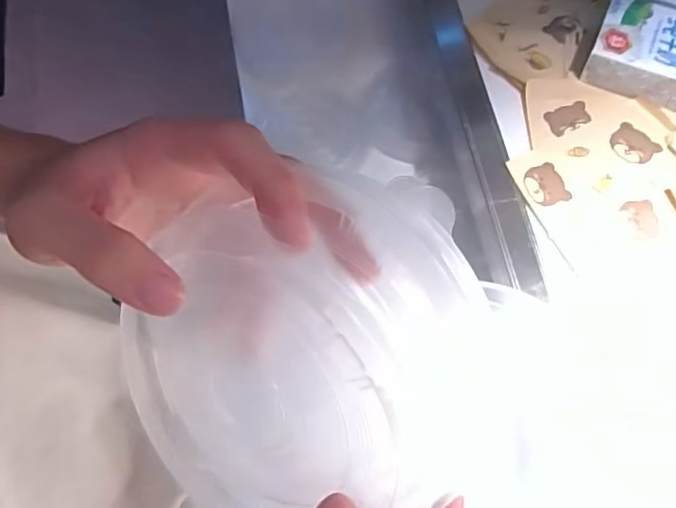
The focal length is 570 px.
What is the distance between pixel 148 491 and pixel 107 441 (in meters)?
0.035

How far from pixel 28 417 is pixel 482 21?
1.480 feet

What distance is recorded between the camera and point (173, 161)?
201mm

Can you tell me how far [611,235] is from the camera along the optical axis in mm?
433

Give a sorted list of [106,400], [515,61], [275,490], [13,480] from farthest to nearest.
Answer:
[515,61], [106,400], [13,480], [275,490]

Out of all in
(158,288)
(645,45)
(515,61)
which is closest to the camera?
(158,288)

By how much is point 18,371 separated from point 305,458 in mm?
143

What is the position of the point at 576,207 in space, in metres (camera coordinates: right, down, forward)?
(0.187, -0.037, 0.441)

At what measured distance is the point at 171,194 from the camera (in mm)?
216

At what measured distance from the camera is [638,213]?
1.420 ft

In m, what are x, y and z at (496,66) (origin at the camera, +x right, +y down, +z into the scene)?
(0.136, -0.162, 0.479)

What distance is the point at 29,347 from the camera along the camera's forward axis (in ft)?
0.883

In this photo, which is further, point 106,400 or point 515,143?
point 515,143

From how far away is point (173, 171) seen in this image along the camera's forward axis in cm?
20.5

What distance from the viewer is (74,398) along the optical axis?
0.292 meters

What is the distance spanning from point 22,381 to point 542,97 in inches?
16.48

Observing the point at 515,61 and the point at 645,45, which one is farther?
the point at 515,61

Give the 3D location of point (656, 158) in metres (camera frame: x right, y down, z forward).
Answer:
(0.256, -0.077, 0.445)

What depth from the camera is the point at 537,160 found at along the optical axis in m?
0.452

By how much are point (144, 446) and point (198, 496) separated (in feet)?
0.299

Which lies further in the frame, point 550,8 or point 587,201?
point 550,8

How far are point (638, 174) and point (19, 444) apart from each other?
444 mm

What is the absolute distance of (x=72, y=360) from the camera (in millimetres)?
292
